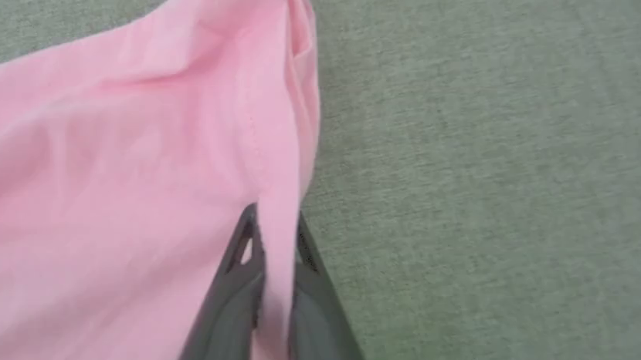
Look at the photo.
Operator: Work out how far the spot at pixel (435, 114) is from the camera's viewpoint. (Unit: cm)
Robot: 13 centimetres.
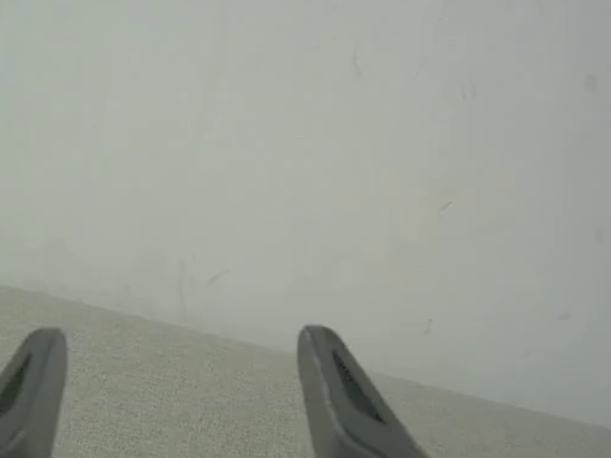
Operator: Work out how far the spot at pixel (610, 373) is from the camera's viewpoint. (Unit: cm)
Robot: 66 centimetres.
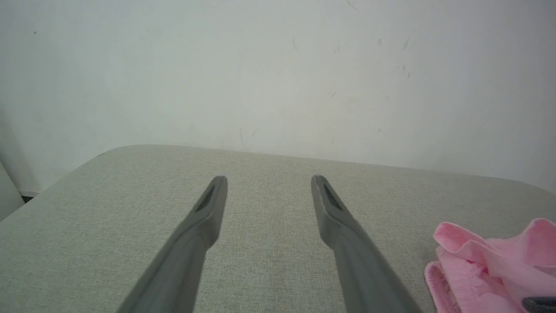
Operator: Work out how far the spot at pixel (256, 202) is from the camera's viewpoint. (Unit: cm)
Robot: 30 centimetres.
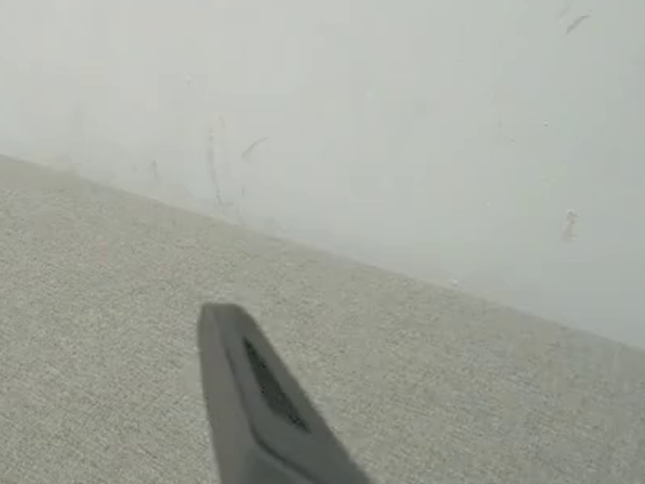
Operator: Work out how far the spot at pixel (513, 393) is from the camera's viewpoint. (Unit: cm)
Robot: 38 centimetres.
